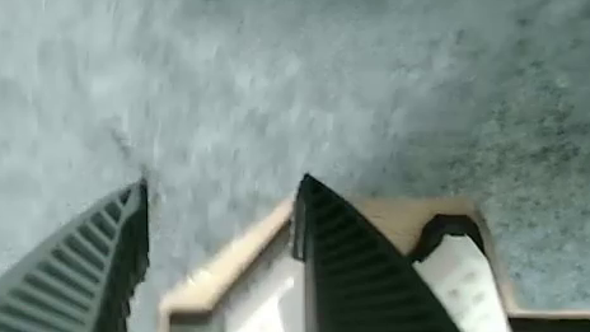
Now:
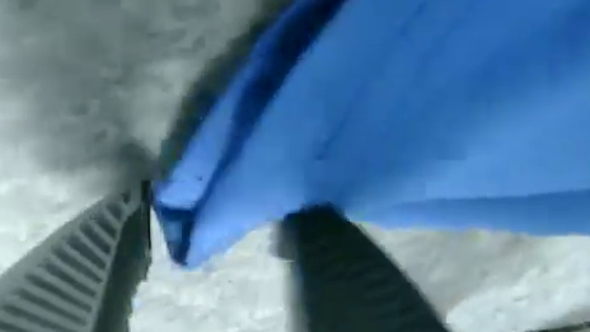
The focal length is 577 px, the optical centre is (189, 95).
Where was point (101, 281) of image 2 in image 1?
on the gripper
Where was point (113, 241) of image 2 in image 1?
on the gripper
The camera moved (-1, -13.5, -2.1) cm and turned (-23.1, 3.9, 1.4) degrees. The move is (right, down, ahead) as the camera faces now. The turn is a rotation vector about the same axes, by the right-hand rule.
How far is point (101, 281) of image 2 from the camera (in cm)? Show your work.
In image 1: it moves with the camera, so can't triangulate
Depth: about 9.7 cm
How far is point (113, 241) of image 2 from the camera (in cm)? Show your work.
In image 1: it moves with the camera, so can't triangulate
Depth: about 10.8 cm
